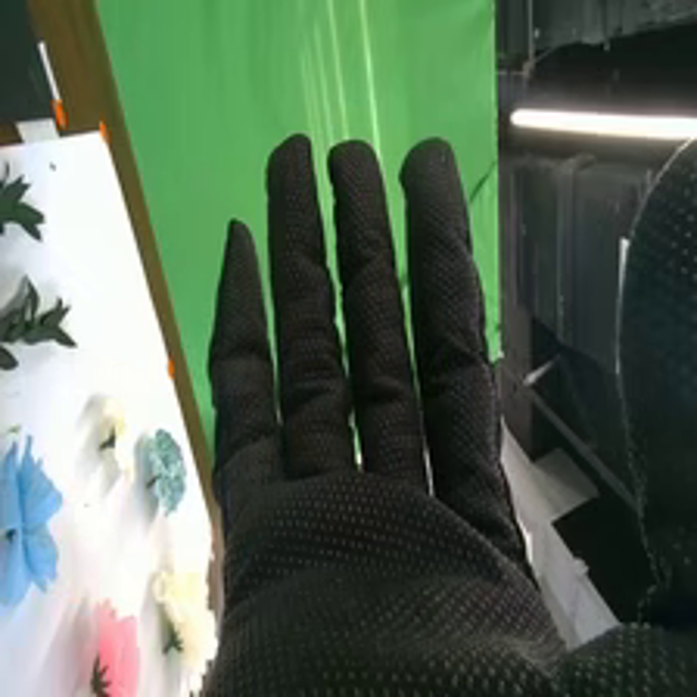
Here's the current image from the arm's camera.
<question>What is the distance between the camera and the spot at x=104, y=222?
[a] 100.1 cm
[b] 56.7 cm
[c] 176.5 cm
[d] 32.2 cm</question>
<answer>[d]</answer>
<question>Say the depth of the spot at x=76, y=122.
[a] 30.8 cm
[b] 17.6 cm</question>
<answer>[a]</answer>
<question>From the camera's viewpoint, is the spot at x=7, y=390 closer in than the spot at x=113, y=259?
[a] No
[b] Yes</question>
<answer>[b]</answer>
